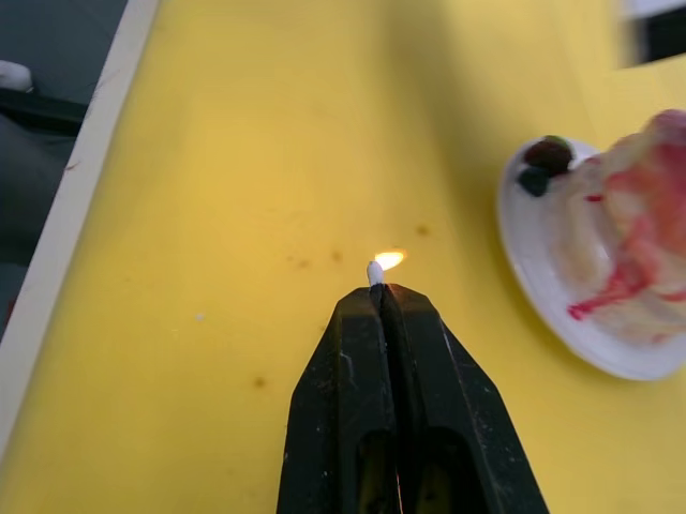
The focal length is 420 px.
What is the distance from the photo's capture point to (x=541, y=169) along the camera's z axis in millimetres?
187

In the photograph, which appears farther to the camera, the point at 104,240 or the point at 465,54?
the point at 465,54

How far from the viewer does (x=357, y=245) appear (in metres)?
0.16

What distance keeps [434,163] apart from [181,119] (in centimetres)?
10.9

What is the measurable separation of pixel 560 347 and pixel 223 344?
141mm

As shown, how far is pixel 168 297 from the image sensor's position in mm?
130

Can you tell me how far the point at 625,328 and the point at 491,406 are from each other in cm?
13.5

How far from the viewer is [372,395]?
0.06 metres

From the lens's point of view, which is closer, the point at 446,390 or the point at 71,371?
the point at 446,390

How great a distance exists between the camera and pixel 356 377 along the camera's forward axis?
0.07m

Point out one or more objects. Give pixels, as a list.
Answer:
- small flame (388, 258)

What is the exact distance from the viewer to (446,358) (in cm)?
6.8

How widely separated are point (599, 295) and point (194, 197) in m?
0.15

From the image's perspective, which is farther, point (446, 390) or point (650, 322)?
point (650, 322)

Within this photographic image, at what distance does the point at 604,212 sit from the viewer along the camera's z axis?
0.16 meters

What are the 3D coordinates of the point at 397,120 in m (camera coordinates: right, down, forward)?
(0.024, -0.065, 0.195)

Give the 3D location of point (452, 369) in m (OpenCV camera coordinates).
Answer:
(0.017, 0.017, 0.067)

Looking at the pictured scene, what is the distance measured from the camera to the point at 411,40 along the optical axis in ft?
0.71
